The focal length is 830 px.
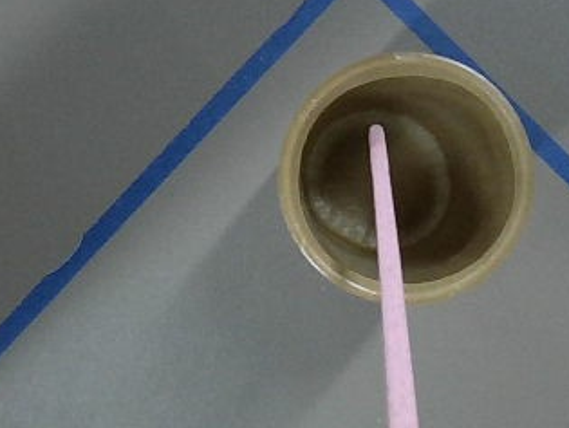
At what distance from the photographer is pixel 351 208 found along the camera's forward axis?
361 mm

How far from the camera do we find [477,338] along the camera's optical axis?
391 mm

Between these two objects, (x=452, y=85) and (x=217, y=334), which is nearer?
(x=452, y=85)

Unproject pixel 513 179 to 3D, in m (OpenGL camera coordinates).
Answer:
(0.077, 0.012, -0.275)

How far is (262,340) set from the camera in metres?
0.396

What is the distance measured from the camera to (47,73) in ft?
1.295

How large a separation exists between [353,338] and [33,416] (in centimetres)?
15.7

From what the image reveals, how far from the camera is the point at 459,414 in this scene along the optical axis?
39.3cm

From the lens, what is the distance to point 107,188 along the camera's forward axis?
396 mm

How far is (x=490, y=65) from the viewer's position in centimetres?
38.4

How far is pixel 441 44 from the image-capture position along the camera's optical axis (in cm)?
38.4

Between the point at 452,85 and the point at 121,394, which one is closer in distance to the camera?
the point at 452,85

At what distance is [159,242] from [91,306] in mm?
44

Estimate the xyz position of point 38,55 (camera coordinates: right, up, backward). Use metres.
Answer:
(-0.111, 0.072, -0.395)

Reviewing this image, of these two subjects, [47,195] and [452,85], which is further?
[47,195]

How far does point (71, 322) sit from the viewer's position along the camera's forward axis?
40.1 cm

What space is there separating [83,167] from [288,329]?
0.398 ft

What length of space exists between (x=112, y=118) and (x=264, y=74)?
7.3 cm

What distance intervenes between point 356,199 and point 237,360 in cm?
10.0

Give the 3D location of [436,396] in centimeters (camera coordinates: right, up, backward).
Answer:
(7.3, -8.8, -39.3)

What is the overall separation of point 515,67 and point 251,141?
0.127 meters
